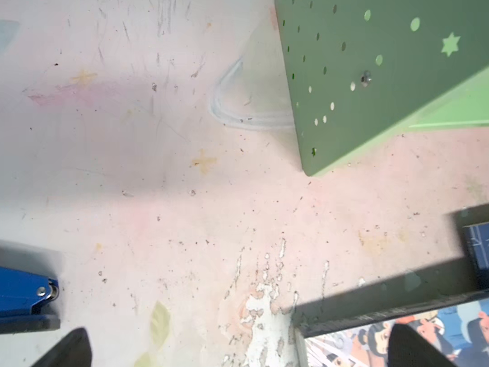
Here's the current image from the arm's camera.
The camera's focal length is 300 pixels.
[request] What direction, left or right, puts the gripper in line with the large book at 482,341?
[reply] Right
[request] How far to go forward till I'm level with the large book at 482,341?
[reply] 10.3 cm
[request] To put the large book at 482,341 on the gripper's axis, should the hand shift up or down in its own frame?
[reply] Down
